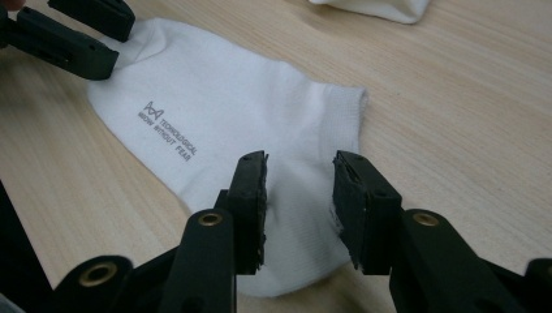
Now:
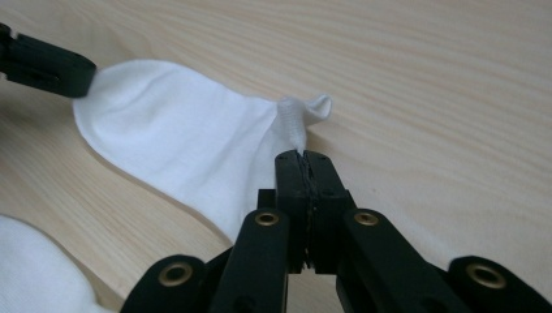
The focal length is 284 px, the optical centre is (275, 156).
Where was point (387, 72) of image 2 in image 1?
out of view
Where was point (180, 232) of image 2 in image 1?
[320, 44]
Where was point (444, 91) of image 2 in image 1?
out of view
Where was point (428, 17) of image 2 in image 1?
out of view
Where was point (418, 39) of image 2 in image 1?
out of view
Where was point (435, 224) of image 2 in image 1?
out of view
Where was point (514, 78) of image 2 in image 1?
out of view
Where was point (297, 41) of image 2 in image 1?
out of view
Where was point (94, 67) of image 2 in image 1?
moved
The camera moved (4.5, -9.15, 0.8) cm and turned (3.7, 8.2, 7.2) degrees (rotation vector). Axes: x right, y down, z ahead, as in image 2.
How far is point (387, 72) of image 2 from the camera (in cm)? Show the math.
In image 1: out of view, so can't triangulate
Estimated depth ≈ 19.0 cm
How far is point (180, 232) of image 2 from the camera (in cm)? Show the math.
In image 1: (320, 44)
Lens distortion: small
Without the rotation = (320, 44) rotated by (-3.7, -8.2, -7.2) degrees = (266, 63)
Shift in y = 63 − 232 = -169 px
Pixels from centre = 63 − 156 = -93 px
Depth = (focal length × move down − pixels from centre × move ahead) / shift = (284 × (-9.15) − (-93) × 0.8) / (-169) = (-2598.6 − (-74.4)) / (-169) = -2524.2 / (-169) = 14.9 cm
